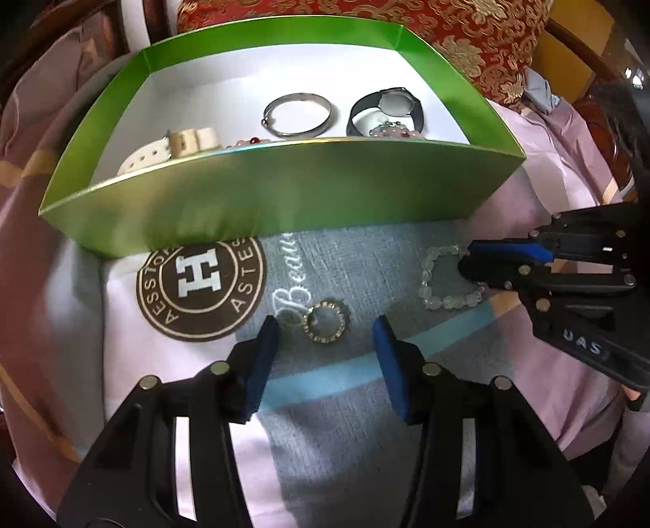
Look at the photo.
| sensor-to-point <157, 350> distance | 10.7 cm |
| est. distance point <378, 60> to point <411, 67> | 4.2 cm |
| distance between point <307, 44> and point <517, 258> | 26.0 cm |
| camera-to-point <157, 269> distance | 12.6 cm |
